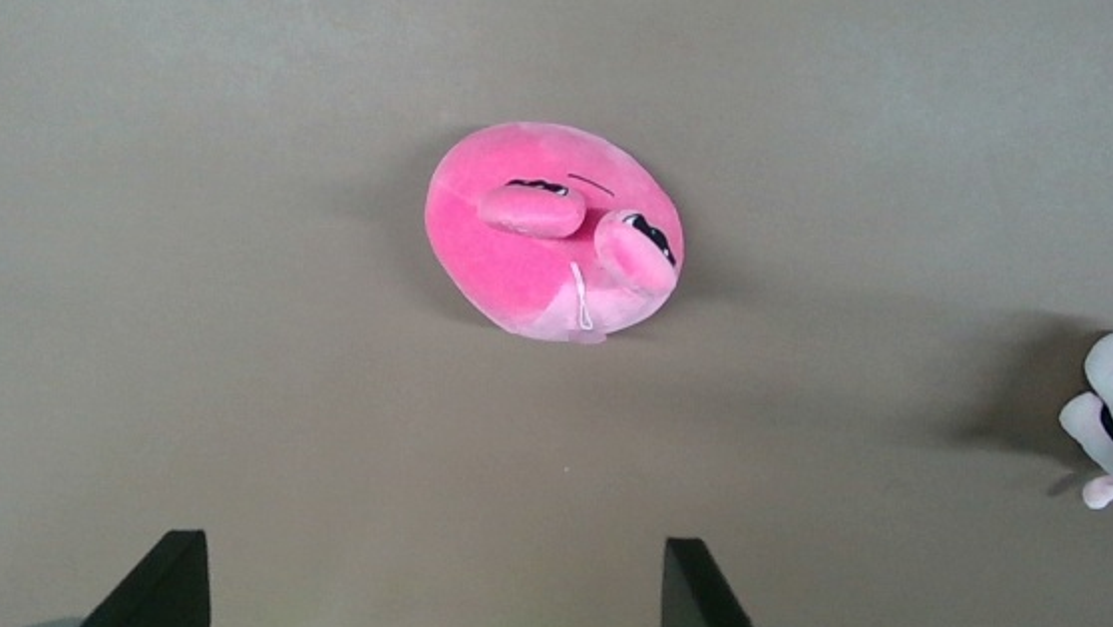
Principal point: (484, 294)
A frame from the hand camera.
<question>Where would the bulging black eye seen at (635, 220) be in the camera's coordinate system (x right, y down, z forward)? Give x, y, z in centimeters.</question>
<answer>9.0, -4.4, 46.0</answer>
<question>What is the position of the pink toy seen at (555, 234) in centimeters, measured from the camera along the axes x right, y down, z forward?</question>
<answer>4.1, -3.4, 44.8</answer>
